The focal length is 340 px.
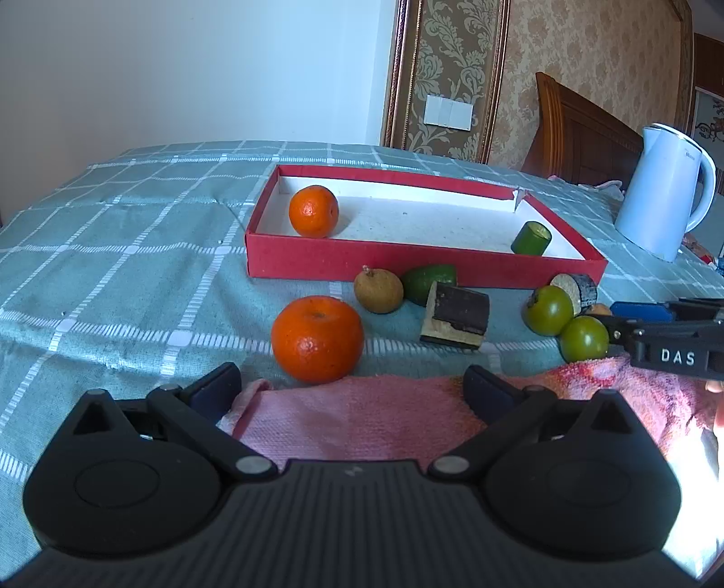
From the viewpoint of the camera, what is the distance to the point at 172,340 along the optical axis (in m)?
0.17

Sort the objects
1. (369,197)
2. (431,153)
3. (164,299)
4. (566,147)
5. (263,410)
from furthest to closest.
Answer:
(566,147) → (431,153) → (369,197) → (164,299) → (263,410)

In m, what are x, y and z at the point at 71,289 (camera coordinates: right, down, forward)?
(-0.213, 0.003, 0.190)

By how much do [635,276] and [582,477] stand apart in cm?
42.7

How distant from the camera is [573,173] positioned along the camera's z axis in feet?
3.64

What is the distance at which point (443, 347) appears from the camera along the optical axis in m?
0.19

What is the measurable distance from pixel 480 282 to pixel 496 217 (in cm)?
18.4

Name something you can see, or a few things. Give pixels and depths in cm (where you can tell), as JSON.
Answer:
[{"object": "white kettle", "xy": [663, 199]}, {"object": "pink towel", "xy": [362, 421], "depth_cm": 12.6}, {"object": "orange", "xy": [317, 345], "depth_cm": 14.4}, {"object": "teal checked cloth", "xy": [113, 253], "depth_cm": 23.8}, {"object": "wooden headboard", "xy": [584, 131], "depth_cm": 105.9}]

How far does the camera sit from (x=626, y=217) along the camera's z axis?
1.492 ft

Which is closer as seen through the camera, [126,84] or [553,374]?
[553,374]

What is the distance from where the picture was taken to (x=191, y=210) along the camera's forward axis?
31.9 centimetres

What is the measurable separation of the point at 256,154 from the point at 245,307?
0.41 meters

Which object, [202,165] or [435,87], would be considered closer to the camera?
[202,165]

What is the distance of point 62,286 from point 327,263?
0.21 metres

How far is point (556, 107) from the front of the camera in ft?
3.13

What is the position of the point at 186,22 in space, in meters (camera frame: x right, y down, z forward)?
(-0.427, -0.676, 0.587)

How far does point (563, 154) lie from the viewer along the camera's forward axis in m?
1.03

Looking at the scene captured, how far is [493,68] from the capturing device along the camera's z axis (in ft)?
2.79
